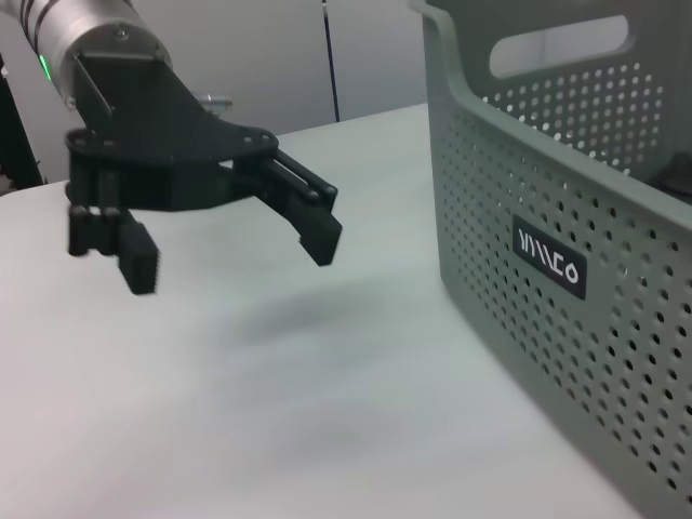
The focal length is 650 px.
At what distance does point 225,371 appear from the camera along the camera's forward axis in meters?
0.42

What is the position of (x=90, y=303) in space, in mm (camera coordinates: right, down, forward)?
(-203, 31, 511)

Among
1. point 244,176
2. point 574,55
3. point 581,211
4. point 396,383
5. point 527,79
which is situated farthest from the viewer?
point 574,55

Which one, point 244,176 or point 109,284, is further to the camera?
point 109,284

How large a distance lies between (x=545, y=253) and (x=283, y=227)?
316 millimetres

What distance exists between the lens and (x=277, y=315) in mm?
465

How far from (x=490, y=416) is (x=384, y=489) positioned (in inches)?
2.89

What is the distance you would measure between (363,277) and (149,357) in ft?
0.53

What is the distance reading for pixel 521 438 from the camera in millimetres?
343

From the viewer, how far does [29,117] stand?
834 millimetres

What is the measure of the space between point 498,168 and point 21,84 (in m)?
0.71

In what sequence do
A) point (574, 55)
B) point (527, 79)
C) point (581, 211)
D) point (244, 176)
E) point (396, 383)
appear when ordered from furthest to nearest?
point (574, 55) → point (527, 79) → point (396, 383) → point (244, 176) → point (581, 211)

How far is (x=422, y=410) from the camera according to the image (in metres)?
0.37

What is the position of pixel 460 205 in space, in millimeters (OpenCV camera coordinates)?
(63, -34, 387)

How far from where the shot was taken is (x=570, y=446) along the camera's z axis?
335mm

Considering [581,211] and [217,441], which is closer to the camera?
[581,211]

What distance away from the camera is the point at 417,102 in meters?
0.91

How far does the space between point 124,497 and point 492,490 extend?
0.19 metres

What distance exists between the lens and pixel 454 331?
42.5 cm

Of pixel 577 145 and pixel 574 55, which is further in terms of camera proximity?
pixel 574 55

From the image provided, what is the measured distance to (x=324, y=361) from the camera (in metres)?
0.41

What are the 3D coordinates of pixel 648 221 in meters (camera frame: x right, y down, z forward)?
(0.102, -0.015, 0.228)

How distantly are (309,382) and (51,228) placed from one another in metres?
0.37
